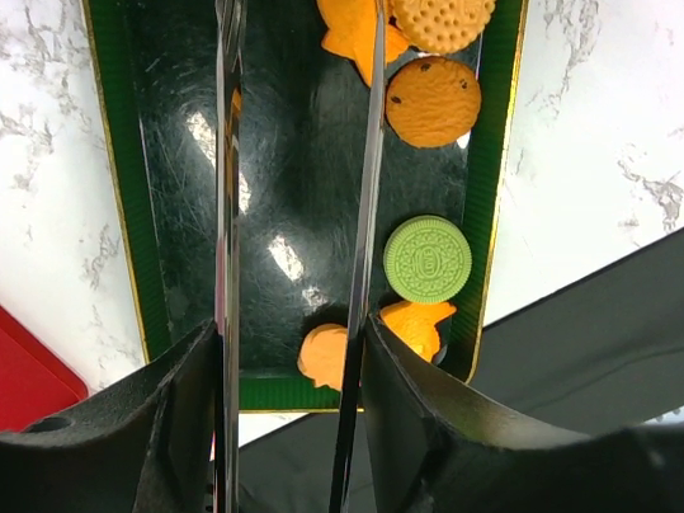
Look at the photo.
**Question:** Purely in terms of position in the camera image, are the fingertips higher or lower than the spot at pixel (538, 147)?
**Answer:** lower

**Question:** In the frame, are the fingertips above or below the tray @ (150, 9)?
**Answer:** below

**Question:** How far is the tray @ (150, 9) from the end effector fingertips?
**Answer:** 165 millimetres

